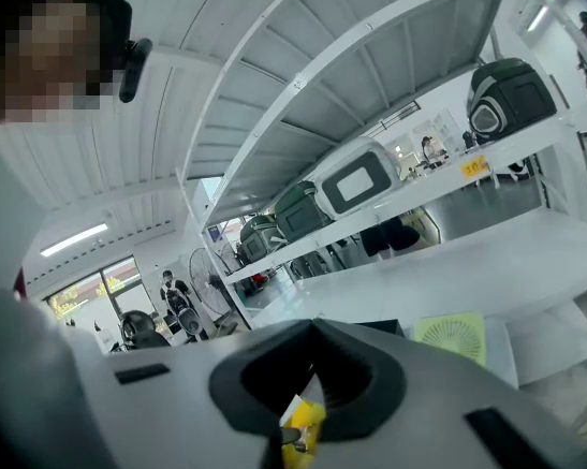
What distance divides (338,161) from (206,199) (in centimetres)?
498.8

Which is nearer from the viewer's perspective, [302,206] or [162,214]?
[302,206]

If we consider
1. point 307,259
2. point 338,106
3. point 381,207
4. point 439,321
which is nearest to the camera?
point 439,321

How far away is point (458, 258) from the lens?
20.08 inches

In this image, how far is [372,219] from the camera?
36.7 cm

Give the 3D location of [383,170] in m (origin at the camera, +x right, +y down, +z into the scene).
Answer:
(0.295, -0.218, 0.469)

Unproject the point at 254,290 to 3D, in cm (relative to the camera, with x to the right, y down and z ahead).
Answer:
(-103.9, 147.0, 414.0)

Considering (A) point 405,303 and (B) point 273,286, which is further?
(B) point 273,286

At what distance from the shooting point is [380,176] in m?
0.48

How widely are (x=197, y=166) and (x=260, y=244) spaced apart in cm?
77.8

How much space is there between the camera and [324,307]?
0.81 m

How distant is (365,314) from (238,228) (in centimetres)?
485.7

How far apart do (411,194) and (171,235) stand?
4.80 meters

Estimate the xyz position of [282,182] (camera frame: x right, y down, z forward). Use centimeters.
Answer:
(-8.1, -37.5, 115.5)

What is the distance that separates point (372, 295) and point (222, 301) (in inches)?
155.08

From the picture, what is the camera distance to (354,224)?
403 millimetres

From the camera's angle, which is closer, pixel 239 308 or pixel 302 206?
pixel 302 206

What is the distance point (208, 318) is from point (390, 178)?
13.401 feet

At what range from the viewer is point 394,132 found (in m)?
4.63

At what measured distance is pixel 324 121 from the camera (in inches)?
24.53

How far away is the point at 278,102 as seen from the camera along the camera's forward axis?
1.379ft

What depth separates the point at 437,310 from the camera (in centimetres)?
36.5

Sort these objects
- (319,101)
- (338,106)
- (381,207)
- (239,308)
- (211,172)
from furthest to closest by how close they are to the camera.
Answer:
(211,172) → (239,308) → (338,106) → (319,101) → (381,207)
